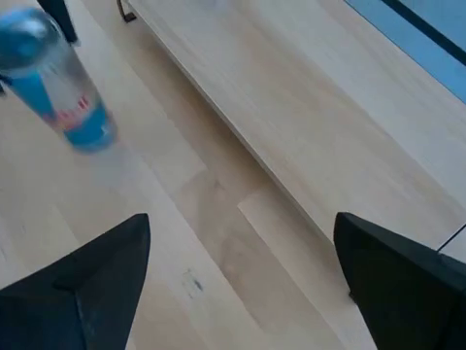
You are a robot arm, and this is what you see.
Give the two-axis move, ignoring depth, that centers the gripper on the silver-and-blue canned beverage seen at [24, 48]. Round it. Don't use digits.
five inches left, then two inches up
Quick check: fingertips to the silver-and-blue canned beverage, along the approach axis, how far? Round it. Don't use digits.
four inches
